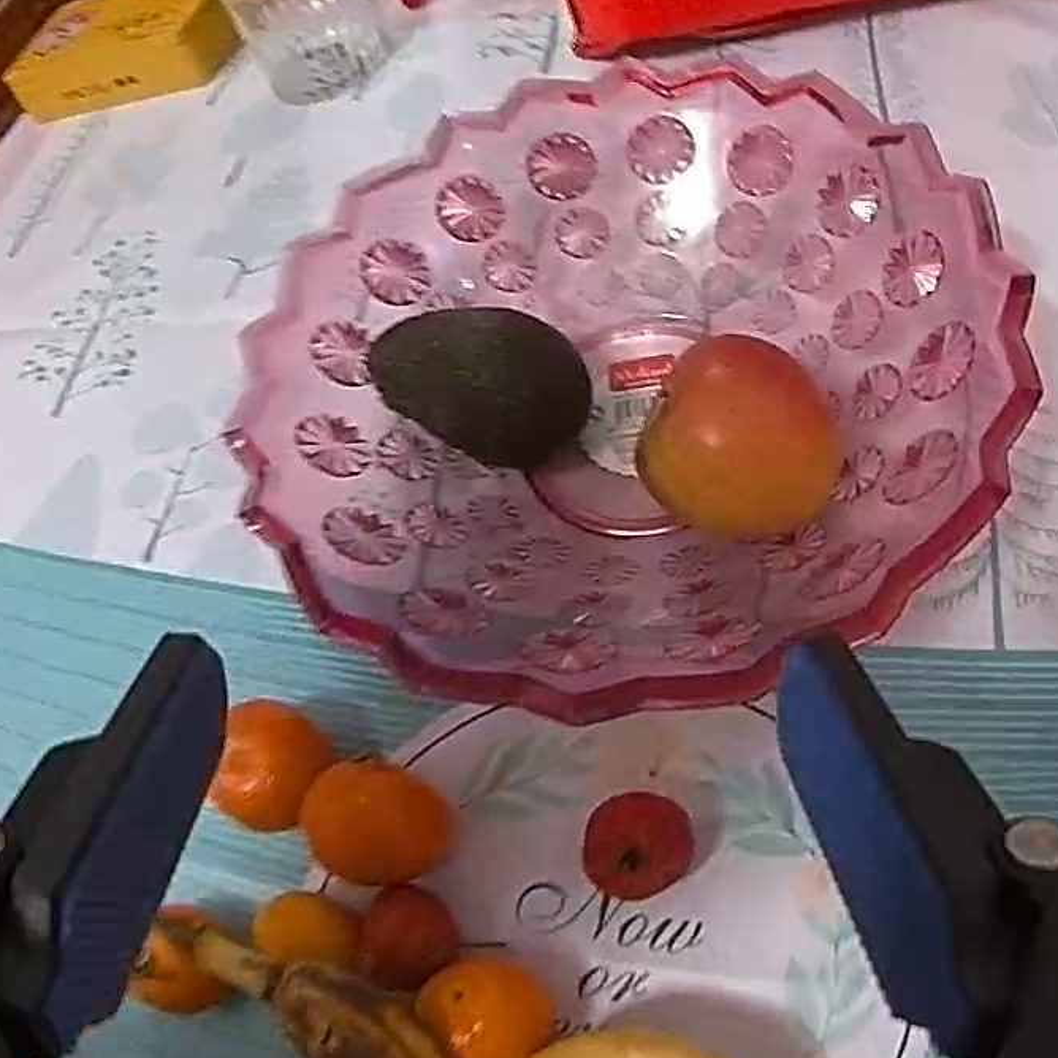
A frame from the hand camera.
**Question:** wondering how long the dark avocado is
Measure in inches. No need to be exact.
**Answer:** ~3 inches

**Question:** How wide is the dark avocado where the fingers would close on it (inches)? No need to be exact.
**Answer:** ~2 inches

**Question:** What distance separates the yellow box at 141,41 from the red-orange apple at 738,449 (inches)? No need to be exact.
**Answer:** ~21 inches

